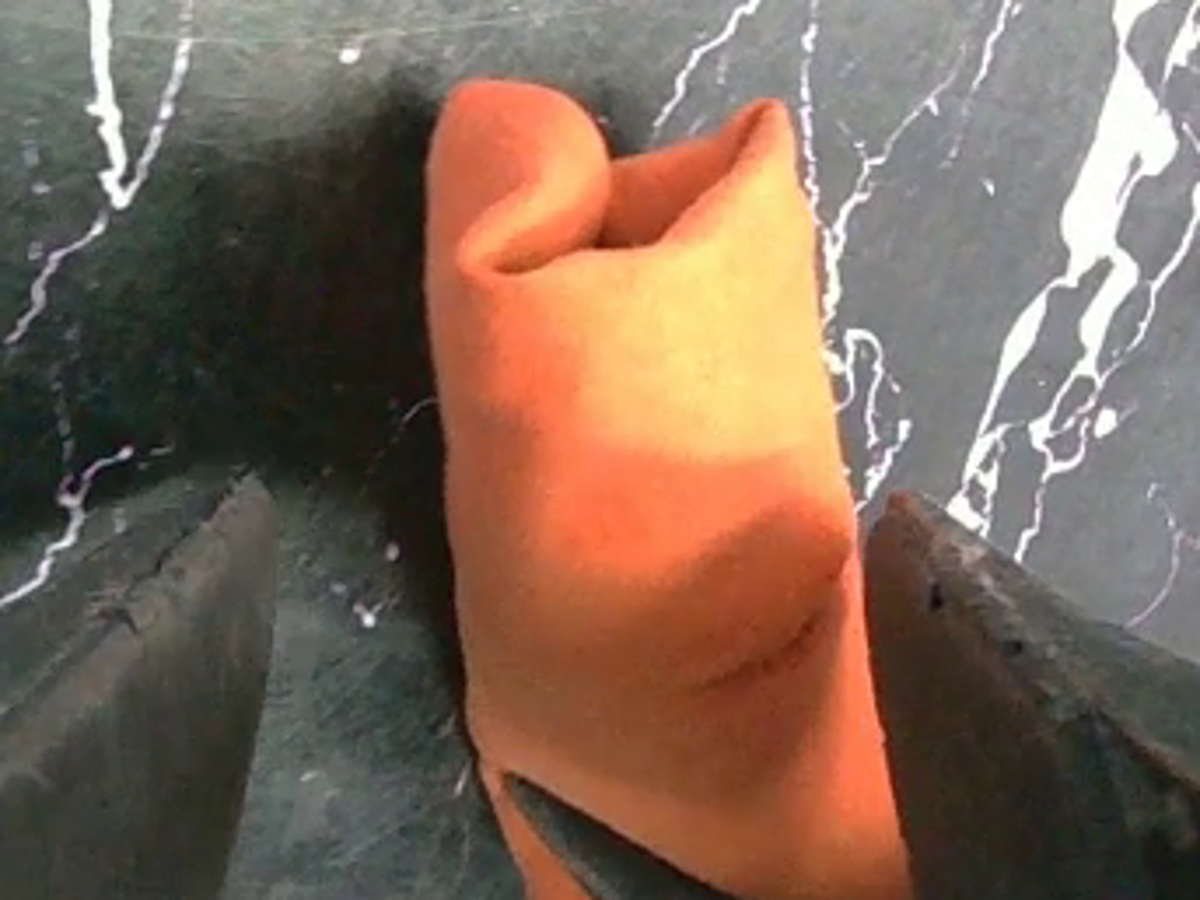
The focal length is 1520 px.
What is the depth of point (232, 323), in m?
0.15
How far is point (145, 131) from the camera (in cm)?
14.3
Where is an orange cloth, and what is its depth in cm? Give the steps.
Location: (652, 499)
Endpoints: (456, 575), (854, 516)
Size in pixels = sqrt((854 - 456)**2 + (575 - 516)**2) = 402 px
Actual size ~ 4.1 cm
Depth = focal length * actual size / size in pixels = 1520 * 4.1 / 402 = 15.5 cm
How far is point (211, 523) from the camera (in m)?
0.13
